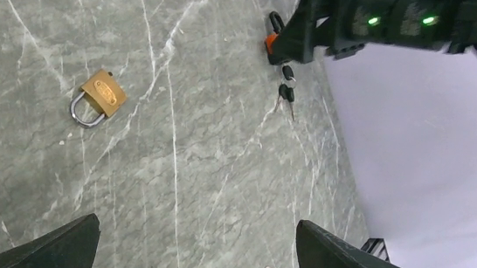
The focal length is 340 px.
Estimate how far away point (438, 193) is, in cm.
64.3
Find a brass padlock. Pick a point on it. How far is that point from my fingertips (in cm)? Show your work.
Where the fingertips would meet: at (196, 226), depth ≈ 14.9 cm
Brass padlock: at (101, 92), depth ≈ 32.1 cm
Ahead = object depth - fingertip depth = 32.1 - 14.9 = 17.2 cm
Right of the fingertips ≈ -9.6 cm
Down from the fingertips ≈ -10.6 cm
Straight-line distance = √(ahead² + right² + down²) = √(17.2² + (-9.6)² + (-10.6)²) = 22.4 cm
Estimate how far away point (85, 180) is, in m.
0.315
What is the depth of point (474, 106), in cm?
55.7
